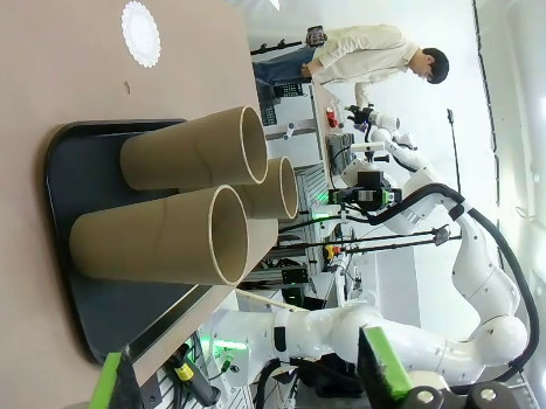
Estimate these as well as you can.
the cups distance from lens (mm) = 334
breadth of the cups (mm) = 71
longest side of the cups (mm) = 169
